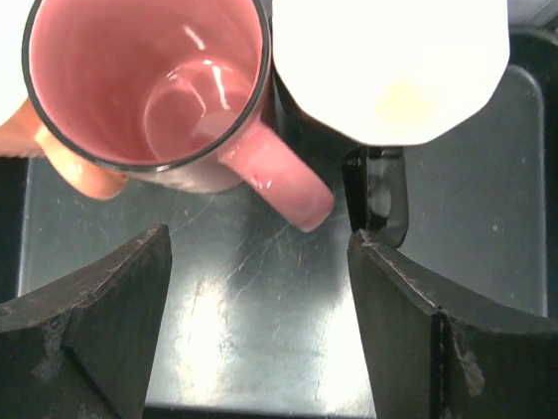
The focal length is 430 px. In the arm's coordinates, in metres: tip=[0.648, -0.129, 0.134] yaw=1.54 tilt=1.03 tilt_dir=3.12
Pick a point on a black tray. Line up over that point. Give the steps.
Black tray: at (258, 354)
Spot straight below the gripper: (264, 243)
Gap right in the image ≈ -0.004 m
Gap up in the image ≈ -0.064 m
Image right, in the arm's axes = (cos(yaw), sin(yaw)) = (cos(1.54), sin(1.54)) = (0.031, 1.000)
Image up, in the arm's axes = (-sin(yaw), cos(yaw)) = (-1.000, 0.031)
Move = gap right · image right + gap up · image up = -0.004 · (0.031, 1.000) + (-0.064) · (-1.000, 0.031) = (0.064, -0.006) m
Target = tip + move = (0.648, -0.129) + (0.064, -0.006) = (0.712, -0.135) m
Length of the move = √(0.064² + (-0.006)²) = 0.064 m
Lined up already (within 0.02 m)? 0.064 ≥ 0.02, so no
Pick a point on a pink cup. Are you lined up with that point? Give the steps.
Pink cup: at (147, 54)
Spot straight below the gripper: (264, 243)
Gap right in the image ≈ -0.057 m
Gap up in the image ≈ 0.094 m
Image right, in the arm's axes = (cos(yaw), sin(yaw)) = (cos(1.54), sin(1.54)) = (0.031, 1.000)
Image up, in the arm's axes = (-sin(yaw), cos(yaw)) = (-1.000, 0.031)
Move = gap right · image right + gap up · image up = -0.057 · (0.031, 1.000) + 0.094 · (-1.000, 0.031) = (-0.096, -0.054) m
Target = tip + move = (0.648, -0.129) + (-0.096, -0.054) = (0.552, -0.183) m
Length of the move = √((-0.096)² + (-0.054)²) = 0.110 m
Lined up (within 0.02 m)? 0.110 ≥ 0.02, so no
